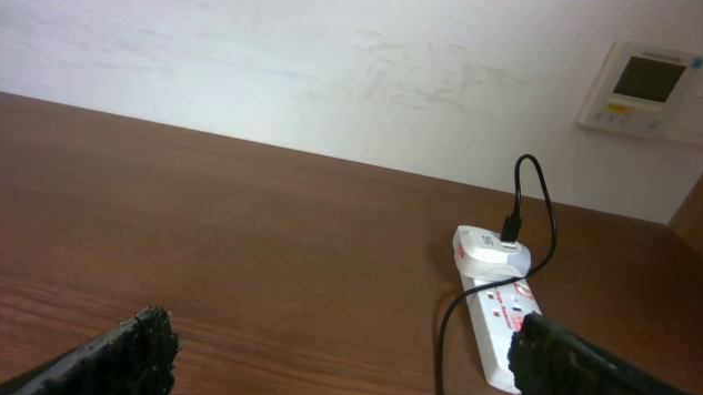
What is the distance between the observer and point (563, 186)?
2.040 feet

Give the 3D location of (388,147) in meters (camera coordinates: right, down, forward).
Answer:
(0.062, -0.085, 0.611)

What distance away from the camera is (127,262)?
331mm

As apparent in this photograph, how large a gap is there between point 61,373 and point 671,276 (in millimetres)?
649

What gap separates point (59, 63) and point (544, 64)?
0.771 meters

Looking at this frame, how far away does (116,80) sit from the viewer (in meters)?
0.591

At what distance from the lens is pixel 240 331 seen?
0.948 ft

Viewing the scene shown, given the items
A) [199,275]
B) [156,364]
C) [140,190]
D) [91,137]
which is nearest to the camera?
[156,364]

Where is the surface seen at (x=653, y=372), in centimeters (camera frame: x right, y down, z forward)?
(27.9, 16.1, 33.3)

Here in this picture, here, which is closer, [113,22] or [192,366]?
[192,366]

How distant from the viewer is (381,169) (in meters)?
0.622

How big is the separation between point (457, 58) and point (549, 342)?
0.527m

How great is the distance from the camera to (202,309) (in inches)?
11.84

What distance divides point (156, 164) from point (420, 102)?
403mm

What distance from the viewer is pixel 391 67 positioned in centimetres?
54.9

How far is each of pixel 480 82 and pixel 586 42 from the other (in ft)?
0.498

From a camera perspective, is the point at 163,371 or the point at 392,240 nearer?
the point at 163,371

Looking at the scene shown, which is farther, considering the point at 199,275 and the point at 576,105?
the point at 576,105

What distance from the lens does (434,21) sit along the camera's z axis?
20.27 inches

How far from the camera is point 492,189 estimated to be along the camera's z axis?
634 millimetres

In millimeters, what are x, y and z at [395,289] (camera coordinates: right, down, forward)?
(45, 93, 366)

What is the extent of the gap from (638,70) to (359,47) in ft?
1.322

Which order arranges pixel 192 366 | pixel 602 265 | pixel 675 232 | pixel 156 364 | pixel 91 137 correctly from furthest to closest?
pixel 675 232 > pixel 91 137 > pixel 602 265 > pixel 192 366 > pixel 156 364
